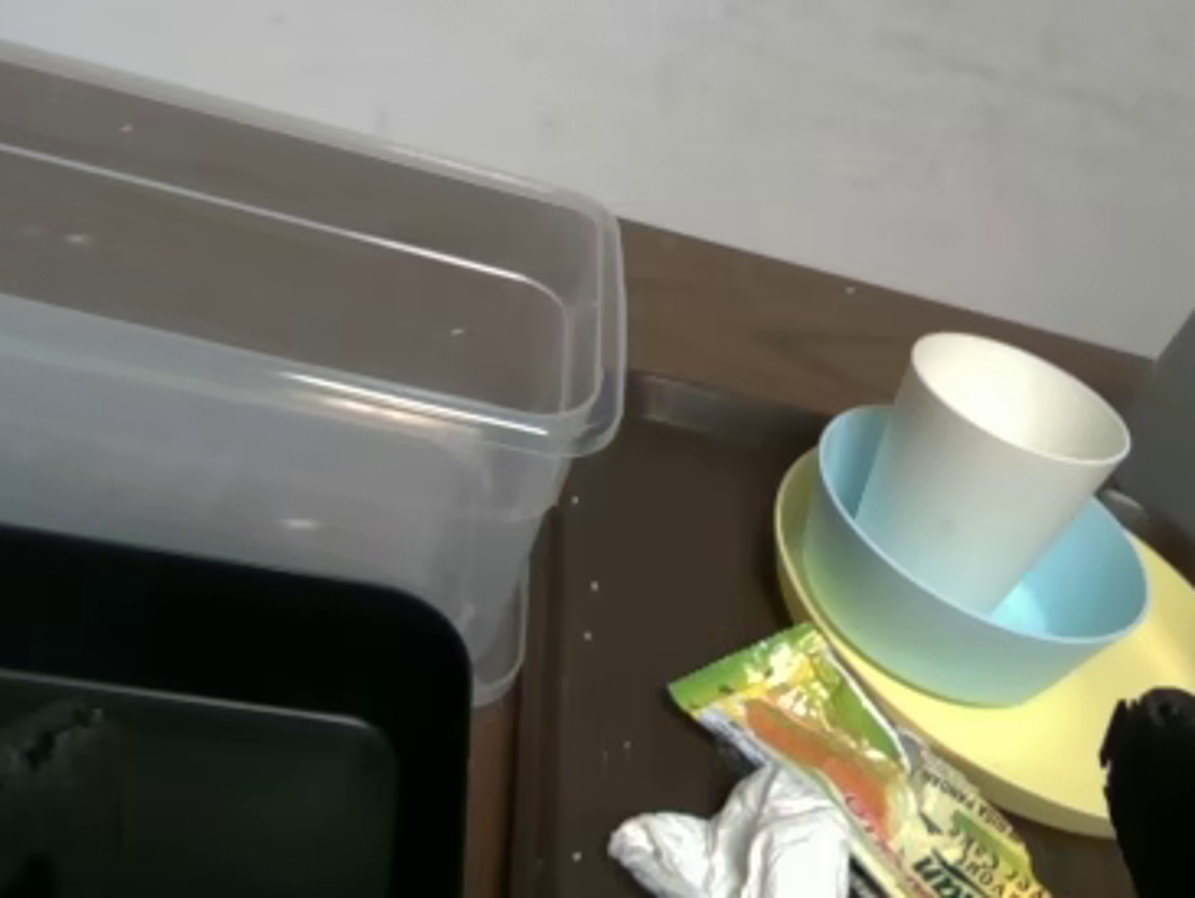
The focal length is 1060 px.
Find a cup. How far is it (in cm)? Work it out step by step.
Location: (941, 494)
Endpoints: (898, 397), (1062, 531)
Apparent size = √((1062 - 898)² + (531 - 397)²) = 212 px
Physical size ≈ 6.7 cm
Depth = focal length · physical size / apparent size = 1060 · 6.7 / 212 = 33.5 cm
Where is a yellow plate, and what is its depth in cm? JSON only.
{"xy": [1020, 746], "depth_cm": 33.9}
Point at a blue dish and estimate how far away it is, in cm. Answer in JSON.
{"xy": [964, 654], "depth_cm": 32.5}
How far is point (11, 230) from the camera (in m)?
0.352
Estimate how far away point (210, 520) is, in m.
0.260
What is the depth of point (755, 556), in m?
0.392
